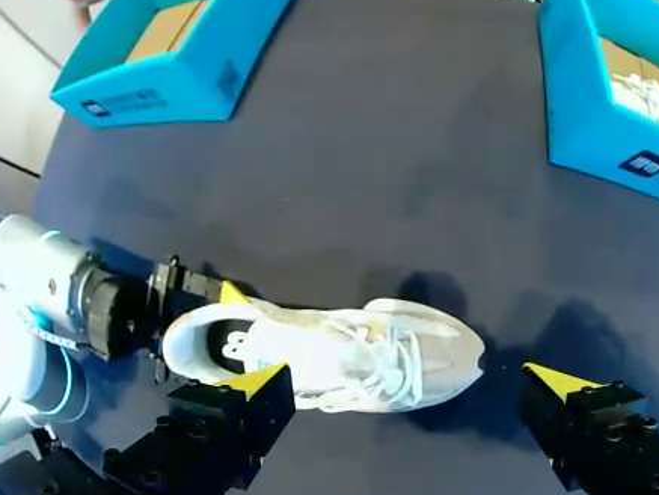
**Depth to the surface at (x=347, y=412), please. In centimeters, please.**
Maybe 31 centimeters.

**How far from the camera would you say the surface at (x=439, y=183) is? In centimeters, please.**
The depth is 32 centimeters.

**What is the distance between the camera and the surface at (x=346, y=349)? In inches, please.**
The camera is 9 inches from the surface at (x=346, y=349).

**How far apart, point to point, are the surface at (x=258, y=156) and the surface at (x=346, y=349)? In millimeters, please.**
Somewhere around 256 millimeters.

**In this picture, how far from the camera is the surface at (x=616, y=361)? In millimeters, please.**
Somewhere near 247 millimeters.

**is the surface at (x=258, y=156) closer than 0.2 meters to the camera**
no

